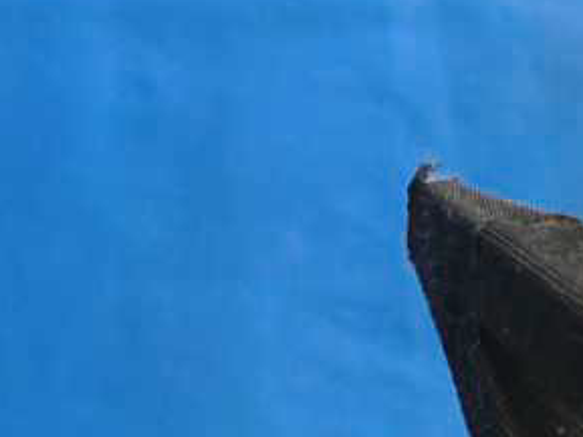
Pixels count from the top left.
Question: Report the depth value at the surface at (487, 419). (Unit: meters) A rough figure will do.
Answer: 0.14

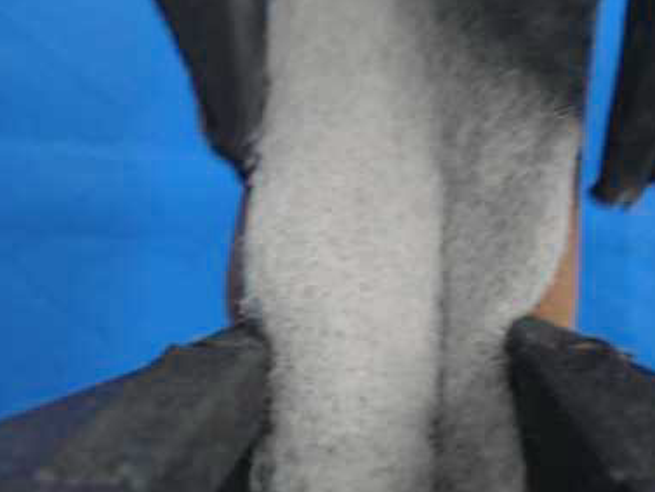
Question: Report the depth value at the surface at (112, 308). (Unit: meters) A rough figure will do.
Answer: 0.31

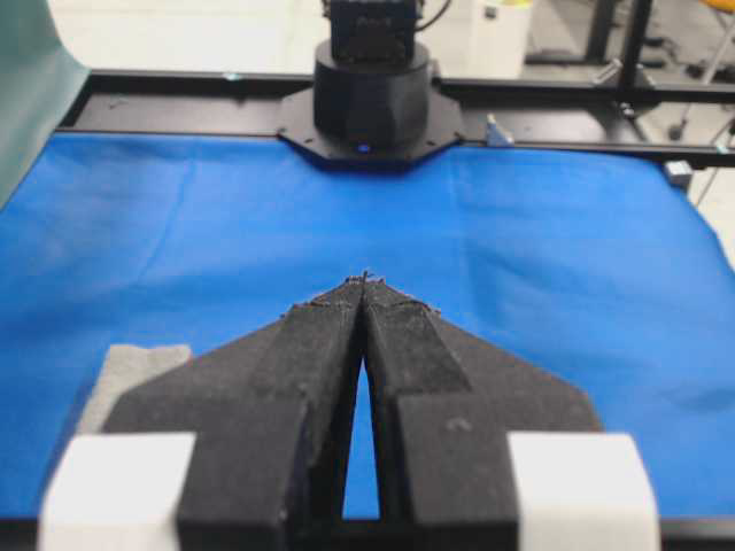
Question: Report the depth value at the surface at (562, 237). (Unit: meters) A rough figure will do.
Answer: 0.65

